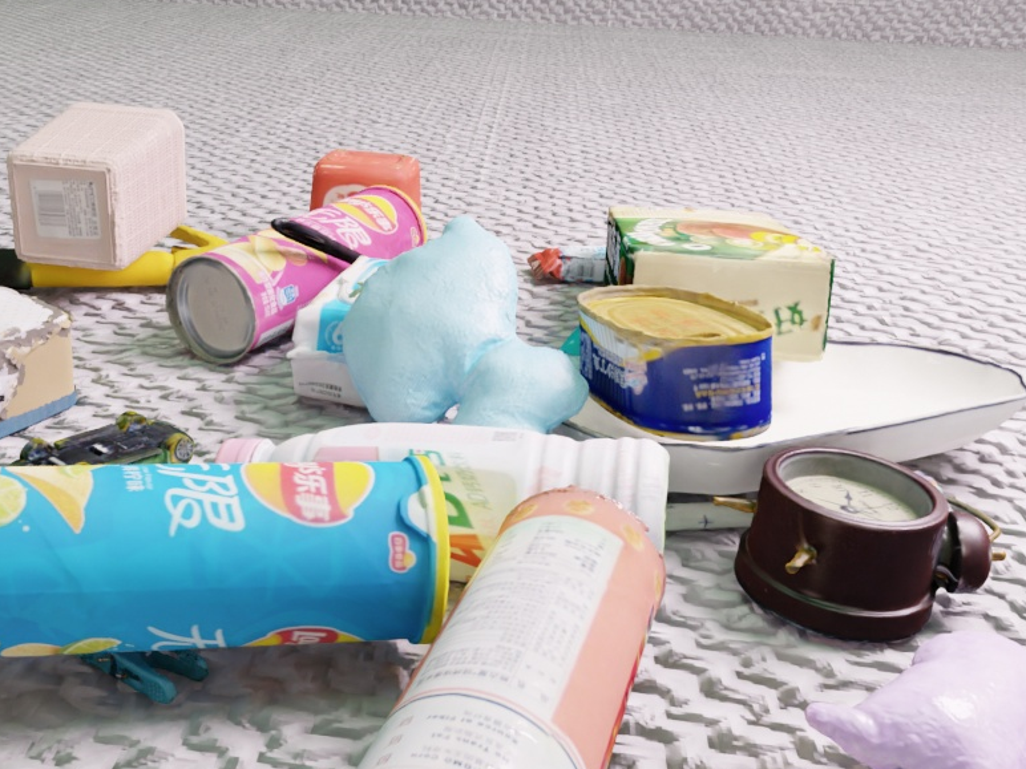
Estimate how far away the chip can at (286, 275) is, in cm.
81.8
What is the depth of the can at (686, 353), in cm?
60.0
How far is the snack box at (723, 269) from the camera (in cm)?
78.1
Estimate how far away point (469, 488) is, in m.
0.498
